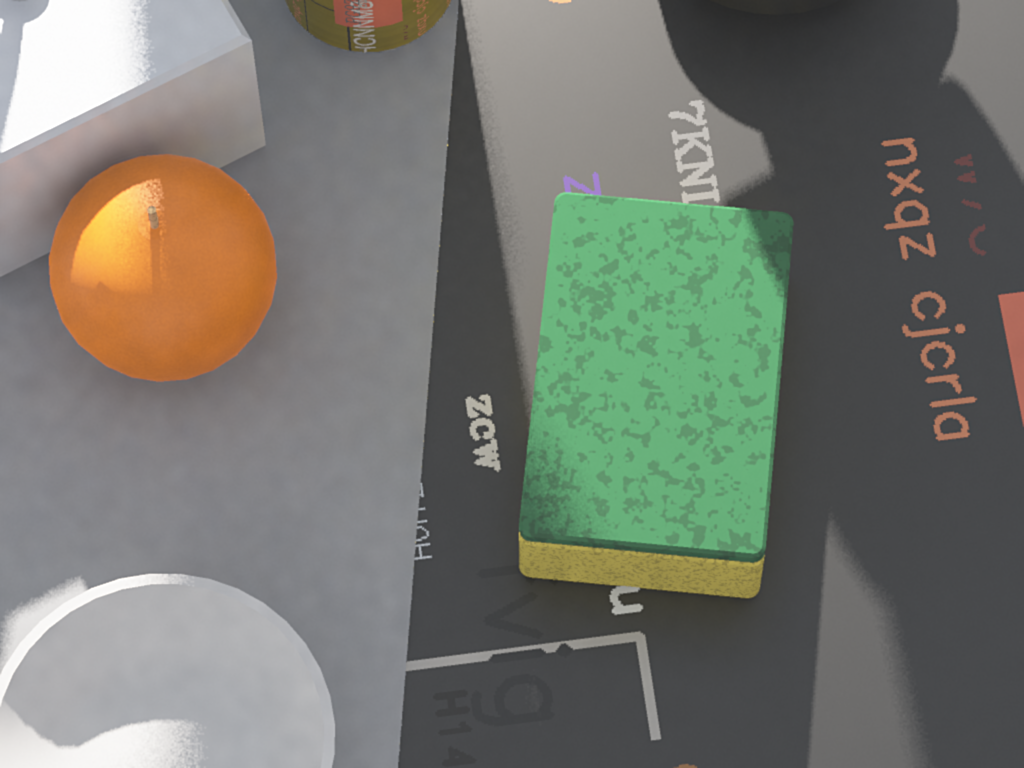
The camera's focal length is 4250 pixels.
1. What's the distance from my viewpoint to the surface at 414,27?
About 1.26 m
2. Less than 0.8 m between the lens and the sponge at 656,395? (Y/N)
N
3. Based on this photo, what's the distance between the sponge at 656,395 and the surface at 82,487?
About 0.17 m
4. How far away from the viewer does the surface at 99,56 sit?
About 1.19 m
